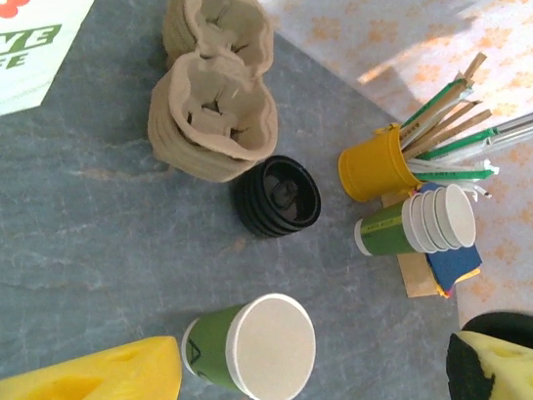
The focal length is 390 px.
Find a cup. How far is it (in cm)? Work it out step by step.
Position in the image: (252, 347)
Opposite edges: (199, 317), (312, 366)
Size in the image = sqrt((312 - 199)^2 + (366 - 317)^2) = 123 px
Real size ≈ 11.4 cm
Distance from the camera = focal length * real size / size in the image = 390 * 11.4 / 123 = 36.1 cm
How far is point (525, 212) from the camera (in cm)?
81.4
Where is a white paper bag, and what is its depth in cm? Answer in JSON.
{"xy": [44, 9], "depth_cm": 20.6}
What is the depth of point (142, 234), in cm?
37.0
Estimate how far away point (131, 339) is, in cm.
34.2
